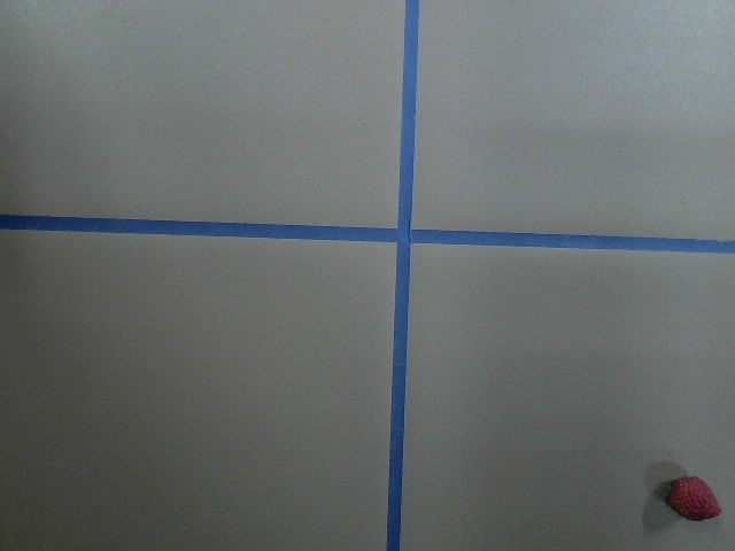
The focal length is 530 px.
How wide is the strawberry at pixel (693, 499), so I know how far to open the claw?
2.9 cm
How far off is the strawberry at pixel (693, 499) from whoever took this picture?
37.5 cm
